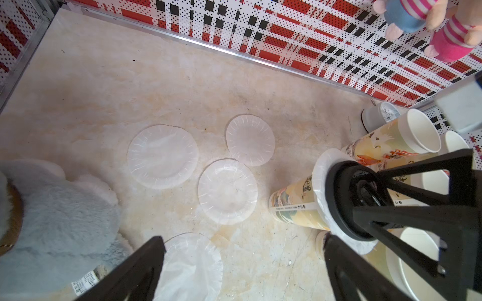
Lateral offset, tool tip to the grey plush toy located at x=67, y=240, in cm?
=> Left by 18.1 cm.
How far must the jaws travel forward to reach the level of the grey plush toy located at x=67, y=240, in cm?
=> 5.3 cm.
